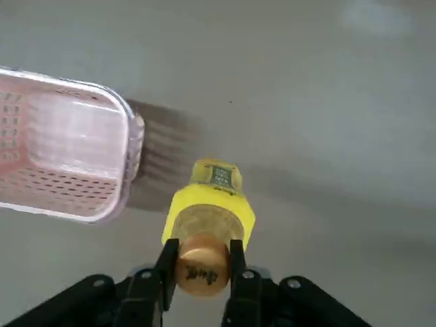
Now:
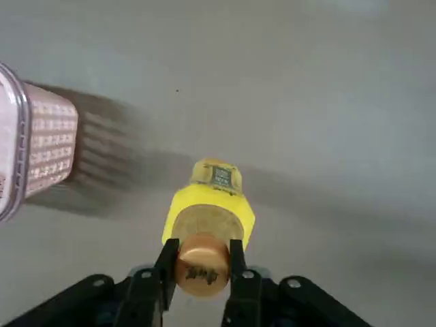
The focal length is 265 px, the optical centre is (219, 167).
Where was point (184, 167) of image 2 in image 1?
hidden
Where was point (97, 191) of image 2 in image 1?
[158, 189]
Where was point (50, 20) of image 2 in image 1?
[120, 39]
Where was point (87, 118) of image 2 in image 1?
[151, 126]
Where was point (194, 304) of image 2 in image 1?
hidden
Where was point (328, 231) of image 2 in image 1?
[356, 224]
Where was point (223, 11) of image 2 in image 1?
[273, 32]
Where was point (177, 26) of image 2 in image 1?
[232, 45]
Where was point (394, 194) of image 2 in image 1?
[414, 191]
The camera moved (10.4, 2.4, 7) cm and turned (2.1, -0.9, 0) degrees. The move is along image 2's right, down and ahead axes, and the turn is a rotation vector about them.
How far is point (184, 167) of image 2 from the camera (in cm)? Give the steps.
Match in image 1: hidden, so can't triangulate
Estimated depth ≈ 47.7 cm
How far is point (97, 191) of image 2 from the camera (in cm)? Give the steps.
Match in image 1: (158, 189)
Lens distortion: small
With the camera's turn undone = (158, 189) rotated by (-2.1, 0.9, 0) degrees = (162, 199)
Disparity in x = 162 − 97 = 65 px
Pixels from centre = 162 − 219 = -57 px
Depth = (focal length × move right − pixels from centre × move ahead) / disparity = (265 × 10.4 − (-57) × 7) / 65 = (2756 − (-399)) / 65 = 3155 / 65 = 48.5 cm
